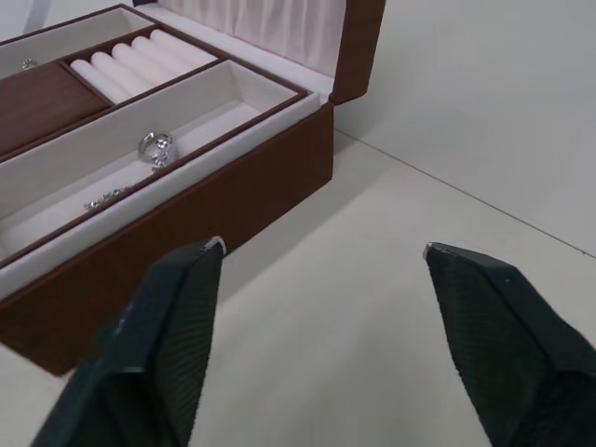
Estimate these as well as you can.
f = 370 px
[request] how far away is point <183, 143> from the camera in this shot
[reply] 207 millimeters or so.
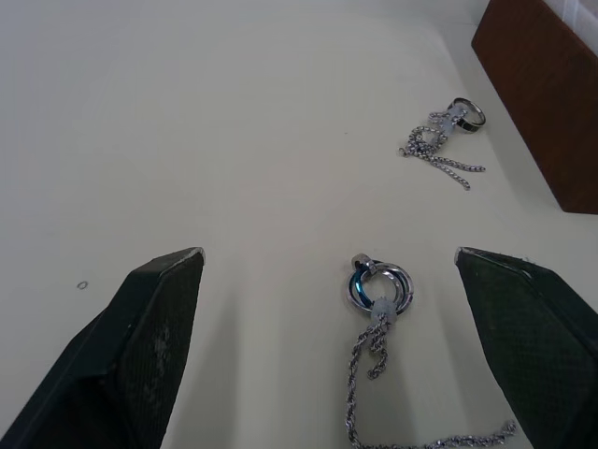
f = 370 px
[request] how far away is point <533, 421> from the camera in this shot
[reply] 70 millimeters or so.
